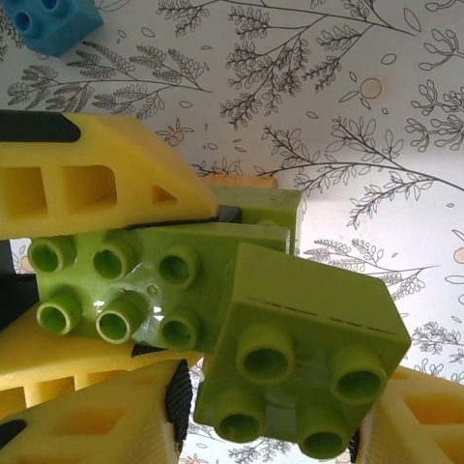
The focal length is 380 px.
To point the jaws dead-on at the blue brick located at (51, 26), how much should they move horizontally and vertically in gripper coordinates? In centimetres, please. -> Left: 9.2cm and up: 8.4cm.
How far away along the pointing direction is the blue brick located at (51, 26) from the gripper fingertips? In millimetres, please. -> 117mm.
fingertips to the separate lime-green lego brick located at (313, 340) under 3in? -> Yes.
